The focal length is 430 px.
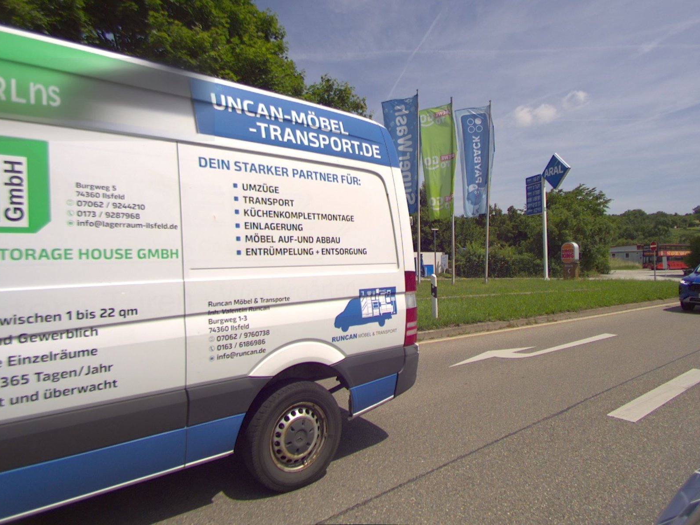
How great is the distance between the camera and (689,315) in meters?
11.5

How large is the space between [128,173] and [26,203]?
18.6 inches

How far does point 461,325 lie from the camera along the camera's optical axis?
29.7 feet

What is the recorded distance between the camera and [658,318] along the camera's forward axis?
1121 centimetres

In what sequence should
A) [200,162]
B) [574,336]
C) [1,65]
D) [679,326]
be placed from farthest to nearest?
1. [679,326]
2. [574,336]
3. [200,162]
4. [1,65]

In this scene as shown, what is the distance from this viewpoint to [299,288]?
9.42 feet

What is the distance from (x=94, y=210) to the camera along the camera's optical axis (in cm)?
219

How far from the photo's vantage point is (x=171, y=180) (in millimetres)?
2469

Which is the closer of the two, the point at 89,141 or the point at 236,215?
the point at 89,141

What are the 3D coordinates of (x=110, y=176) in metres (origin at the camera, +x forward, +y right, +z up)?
(2.29, -1.24, 0.43)

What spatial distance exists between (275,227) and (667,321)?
11.4 metres

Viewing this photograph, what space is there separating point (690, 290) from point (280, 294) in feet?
47.1

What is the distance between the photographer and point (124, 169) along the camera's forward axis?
2.33 metres

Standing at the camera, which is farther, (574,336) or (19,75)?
(574,336)

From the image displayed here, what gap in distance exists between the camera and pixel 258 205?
277cm

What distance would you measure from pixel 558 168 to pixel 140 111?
2635 cm

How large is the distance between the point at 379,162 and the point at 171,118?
1.56 metres

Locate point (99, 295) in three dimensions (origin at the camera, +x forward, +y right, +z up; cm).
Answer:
(219, -125, -16)

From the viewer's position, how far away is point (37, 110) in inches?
83.5

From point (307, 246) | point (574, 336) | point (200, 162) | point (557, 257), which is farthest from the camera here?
point (557, 257)

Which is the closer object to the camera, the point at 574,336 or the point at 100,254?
the point at 100,254

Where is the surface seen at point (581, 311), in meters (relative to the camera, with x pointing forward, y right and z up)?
(11.70, 6.30, -1.27)

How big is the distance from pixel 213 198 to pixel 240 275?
0.47 meters
